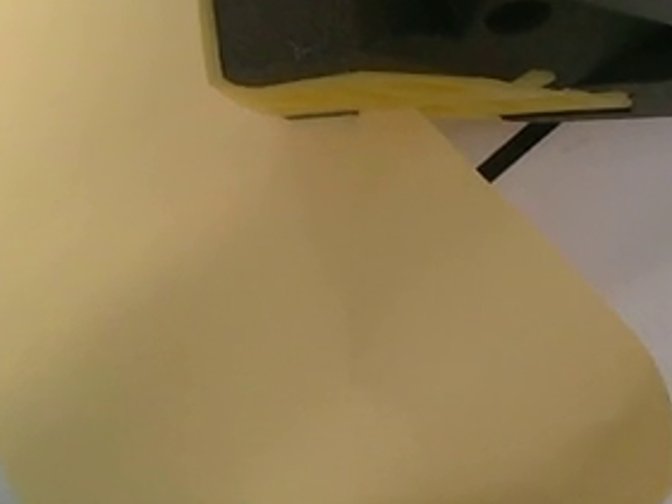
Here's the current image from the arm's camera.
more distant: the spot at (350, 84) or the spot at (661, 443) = the spot at (661, 443)
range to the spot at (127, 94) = 7.4 inches
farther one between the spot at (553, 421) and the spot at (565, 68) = the spot at (553, 421)
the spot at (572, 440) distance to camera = 5.9 inches
